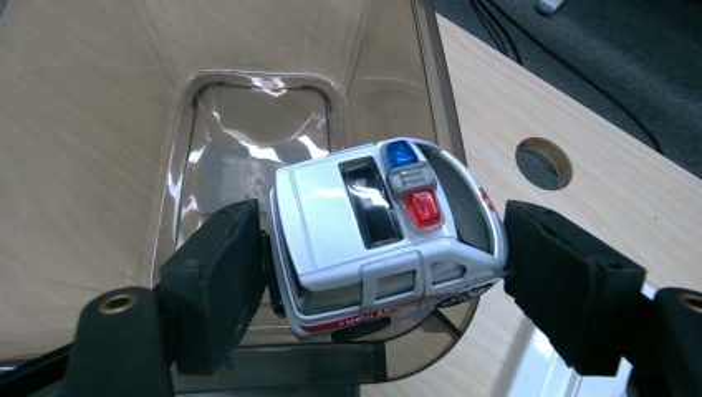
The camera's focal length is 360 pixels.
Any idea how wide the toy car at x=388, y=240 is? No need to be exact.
It measures about 5 cm.
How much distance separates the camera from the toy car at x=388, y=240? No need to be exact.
It's about 7 cm away.
